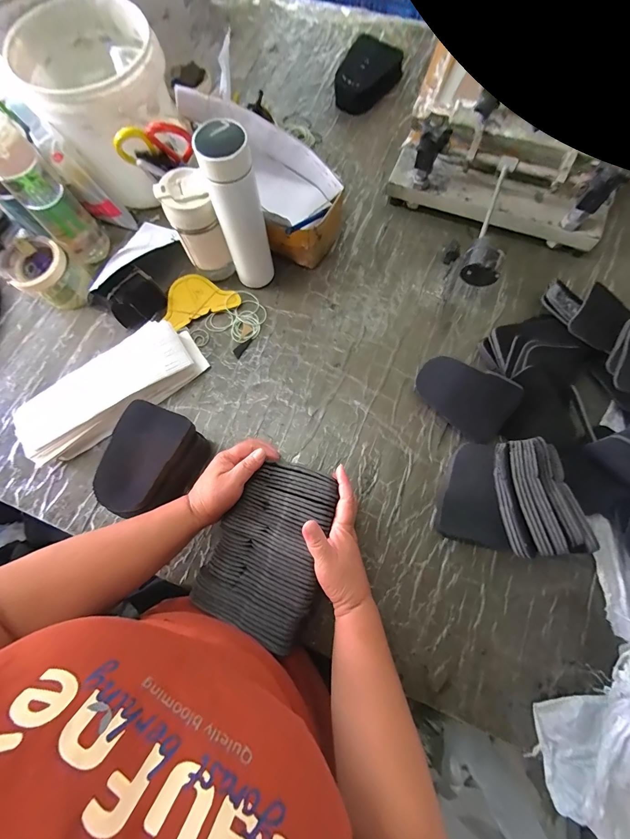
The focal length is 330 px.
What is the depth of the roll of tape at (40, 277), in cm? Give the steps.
Edges: (0, 251), (88, 294)
Actual size: about 16.7 cm
Apparent size = sqrt((88 - 0)^2 + (294 - 251)^2) = 98 px
Depth = focal length * actual size / apparent size = 330 * 16.7 / 98 = 56.2 cm
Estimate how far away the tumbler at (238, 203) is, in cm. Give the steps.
Edges: (214, 118), (257, 289)
Actual size: about 25.9 cm
Apparent size = sqrt((257 - 214)^2 + (289 - 118)^2) = 176 px
Depth = focal length * actual size / apparent size = 330 * 25.9 / 176 = 48.6 cm
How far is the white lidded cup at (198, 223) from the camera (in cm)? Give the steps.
Edges: (171, 171), (225, 279)
Actual size: about 19.3 cm
Apparent size = sqrt((225 - 171)^2 + (279 - 171)^2) = 121 px
Depth = focal length * actual size / apparent size = 330 * 19.3 / 121 = 52.6 cm
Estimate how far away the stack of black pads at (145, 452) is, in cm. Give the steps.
Edges: (181, 414), (121, 518)
Actual size: about 17.1 cm
Apparent size = sqrt((181 - 121)^2 + (518 - 414)^2) = 120 px
Depth = focal length * actual size / apparent size = 330 * 17.1 / 120 = 47.0 cm
